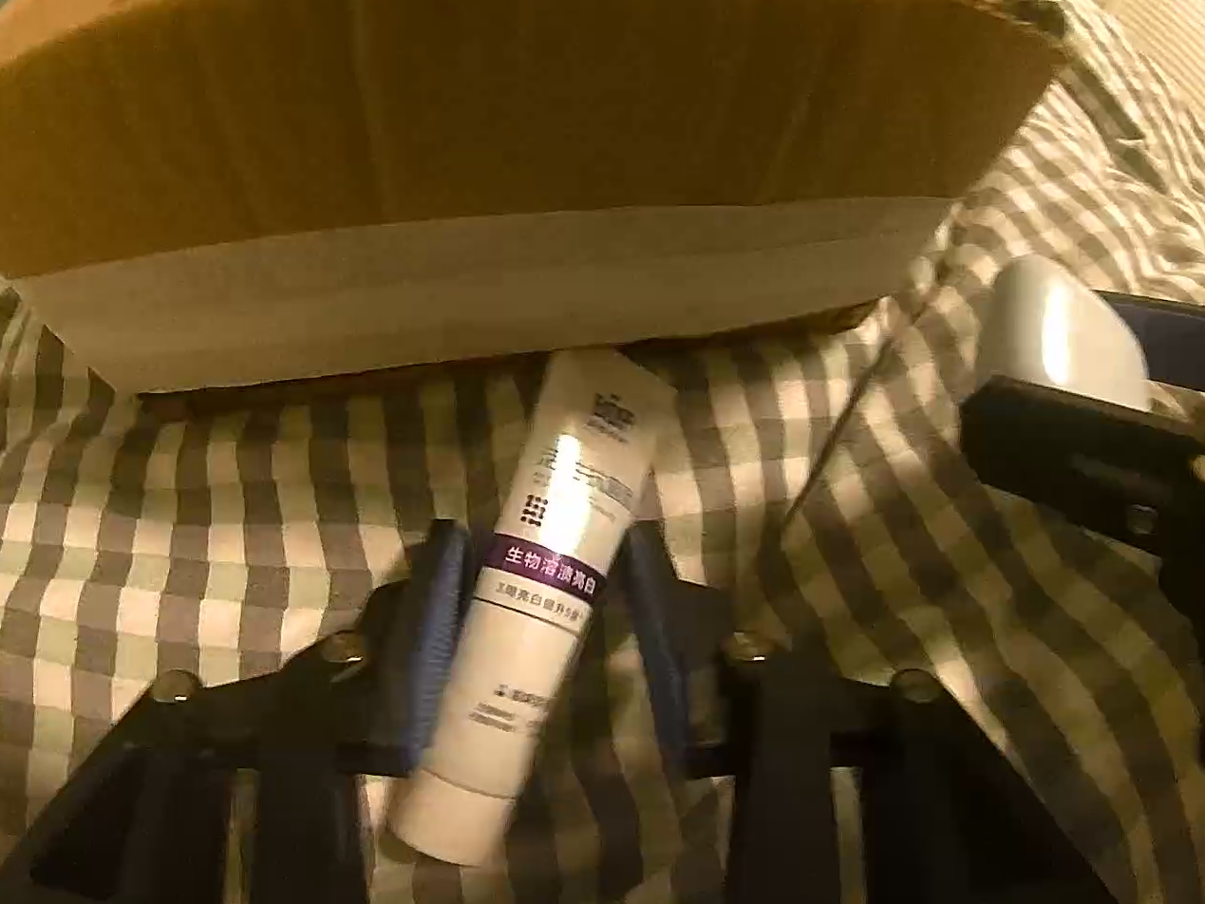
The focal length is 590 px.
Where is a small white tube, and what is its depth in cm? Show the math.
Location: (598, 423)
Edges: (476, 587), (586, 625)
Apparent size = √((586 − 476)² + (625 − 587)²) = 116 px
Actual size ≈ 2.3 cm
Distance from the camera = focal length × actual size / apparent size = 590 × 2.3 / 116 = 11.7 cm
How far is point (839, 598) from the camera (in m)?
0.123
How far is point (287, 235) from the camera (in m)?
0.085
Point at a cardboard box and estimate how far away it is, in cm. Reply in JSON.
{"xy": [551, 76], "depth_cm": 6.8}
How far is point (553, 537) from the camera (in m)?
0.111
